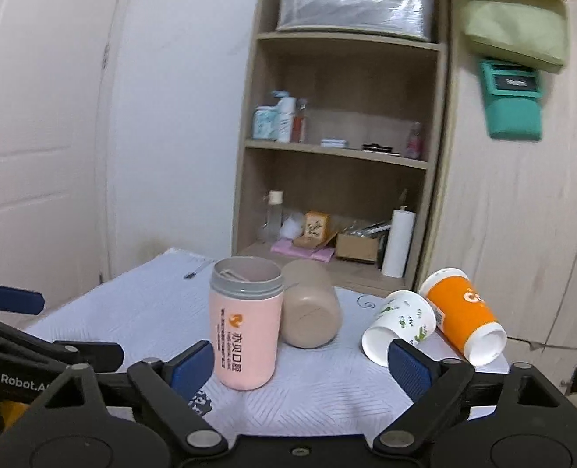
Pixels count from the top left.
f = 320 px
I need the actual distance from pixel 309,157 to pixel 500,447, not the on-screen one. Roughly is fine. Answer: About 104 cm.
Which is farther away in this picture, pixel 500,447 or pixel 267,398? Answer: Pixel 267,398.
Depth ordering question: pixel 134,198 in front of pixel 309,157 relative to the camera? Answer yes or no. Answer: No.
